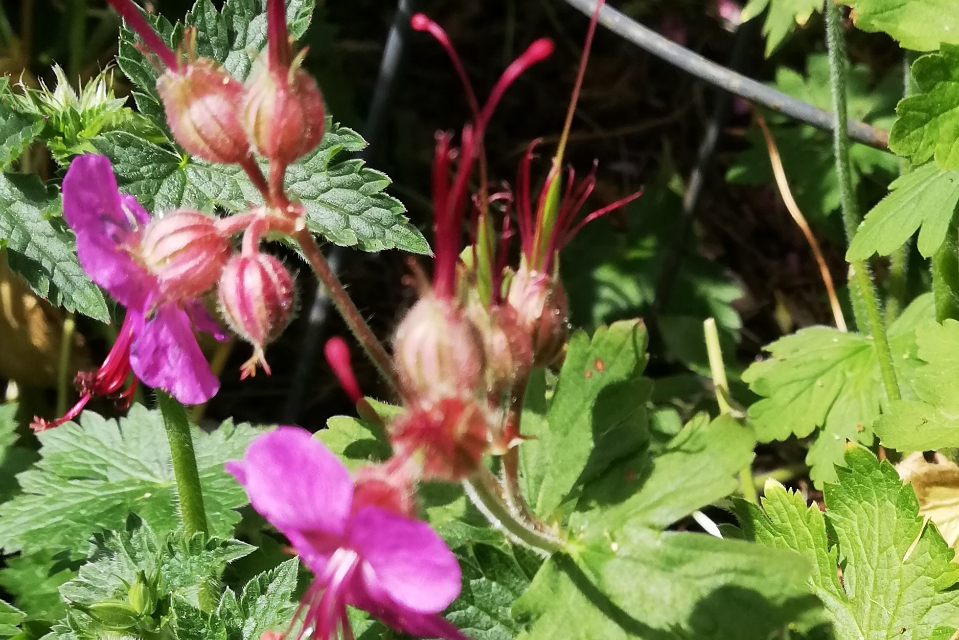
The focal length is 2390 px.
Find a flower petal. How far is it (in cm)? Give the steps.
Pixel: (102, 230)
Endpoints: (78, 157), (131, 304)
Apparent span = √((131 - 78)² + (304 - 157)²) = 156 px
Physical span ≈ 2.5 cm
Depth = focal length · physical span / apparent span = 2390 · 2.5 / 156 = 38.3 cm
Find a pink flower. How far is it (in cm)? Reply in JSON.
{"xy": [341, 564], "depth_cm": 33.8}
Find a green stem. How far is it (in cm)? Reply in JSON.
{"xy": [849, 205], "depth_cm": 53.7}
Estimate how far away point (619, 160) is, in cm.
72.5
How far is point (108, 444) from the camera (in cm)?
51.0
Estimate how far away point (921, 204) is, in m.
0.493
